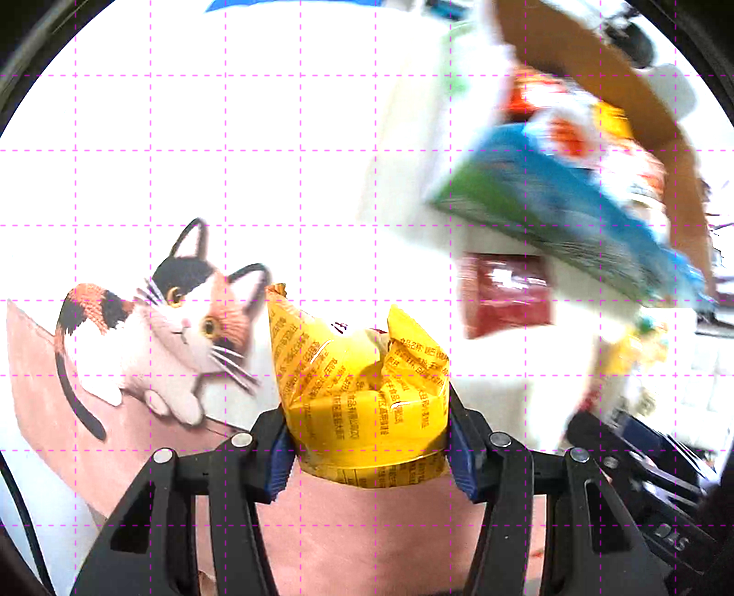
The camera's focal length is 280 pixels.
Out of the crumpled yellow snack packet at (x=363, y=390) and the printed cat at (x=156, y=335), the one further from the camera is the printed cat.
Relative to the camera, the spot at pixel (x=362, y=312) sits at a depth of 0.194 m.
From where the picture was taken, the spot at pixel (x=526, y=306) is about 0.208 m away.
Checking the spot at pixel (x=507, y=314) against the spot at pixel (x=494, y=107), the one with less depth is the spot at pixel (x=494, y=107).
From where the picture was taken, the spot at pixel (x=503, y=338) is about 0.207 m away.
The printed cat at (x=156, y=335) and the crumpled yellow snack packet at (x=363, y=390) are 0.189 m apart.
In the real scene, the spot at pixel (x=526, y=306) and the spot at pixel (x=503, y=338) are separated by 0.034 m, point to point.
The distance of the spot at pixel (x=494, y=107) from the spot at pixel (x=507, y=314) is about 0.154 m.
